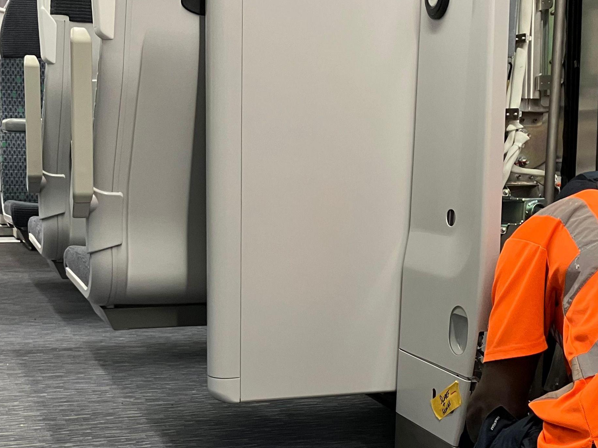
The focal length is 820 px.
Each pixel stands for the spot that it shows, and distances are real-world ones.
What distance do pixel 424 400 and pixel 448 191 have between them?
0.54 metres

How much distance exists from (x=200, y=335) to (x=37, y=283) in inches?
70.5

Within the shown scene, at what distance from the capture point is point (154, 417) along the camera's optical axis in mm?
2664

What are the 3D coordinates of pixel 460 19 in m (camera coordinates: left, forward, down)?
(-0.37, 1.94, -0.47)

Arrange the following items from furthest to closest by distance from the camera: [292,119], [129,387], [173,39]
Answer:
1. [129,387]
2. [173,39]
3. [292,119]

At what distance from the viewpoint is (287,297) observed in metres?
2.08

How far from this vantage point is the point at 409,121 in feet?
7.03

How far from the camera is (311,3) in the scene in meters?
2.02

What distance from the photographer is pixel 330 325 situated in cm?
212

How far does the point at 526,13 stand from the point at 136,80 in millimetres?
1124

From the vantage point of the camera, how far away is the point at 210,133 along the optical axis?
6.60ft

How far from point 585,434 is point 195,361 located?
7.09 feet

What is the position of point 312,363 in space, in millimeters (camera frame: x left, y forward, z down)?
(-35, 2110, 362)

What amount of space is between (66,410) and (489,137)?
169 centimetres

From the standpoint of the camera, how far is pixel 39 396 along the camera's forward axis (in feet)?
9.42

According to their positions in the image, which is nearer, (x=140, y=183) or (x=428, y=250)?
(x=428, y=250)

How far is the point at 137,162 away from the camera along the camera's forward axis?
250 cm

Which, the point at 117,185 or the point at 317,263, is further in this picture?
the point at 117,185

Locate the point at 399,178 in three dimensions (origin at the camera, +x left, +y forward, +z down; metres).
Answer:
(-0.26, 2.15, -0.12)

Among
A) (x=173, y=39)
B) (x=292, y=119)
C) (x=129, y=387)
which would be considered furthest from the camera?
(x=129, y=387)

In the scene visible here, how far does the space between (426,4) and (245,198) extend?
66 centimetres

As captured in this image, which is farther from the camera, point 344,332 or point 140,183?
point 140,183

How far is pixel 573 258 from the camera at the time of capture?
166 cm
